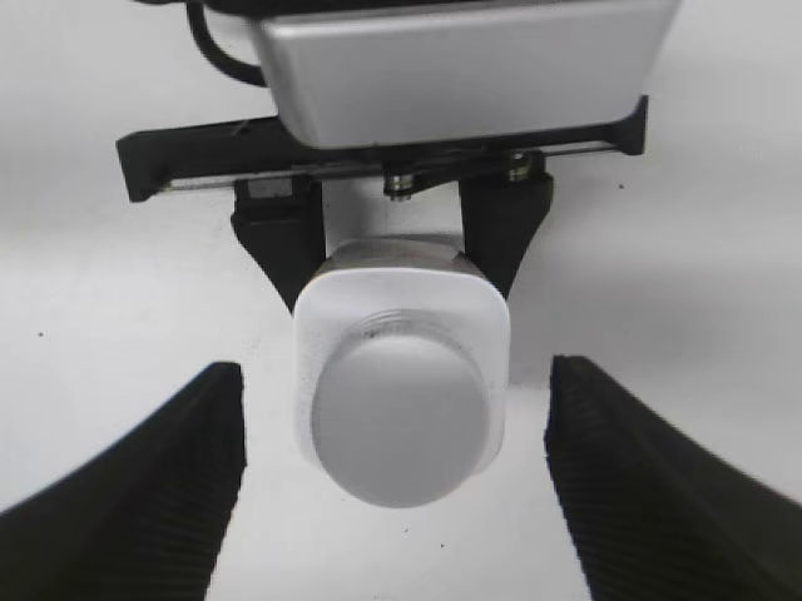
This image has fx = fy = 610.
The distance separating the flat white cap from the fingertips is 0.3 in.
